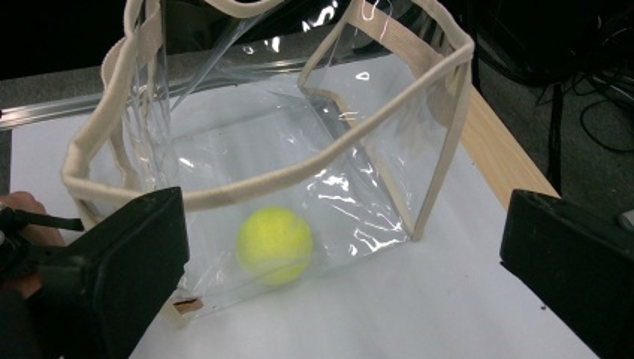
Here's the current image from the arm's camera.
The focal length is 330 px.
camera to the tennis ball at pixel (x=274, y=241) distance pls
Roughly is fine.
264 mm

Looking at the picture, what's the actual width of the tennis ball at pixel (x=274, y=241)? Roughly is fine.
64 mm

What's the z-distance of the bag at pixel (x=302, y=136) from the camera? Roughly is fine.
395 mm

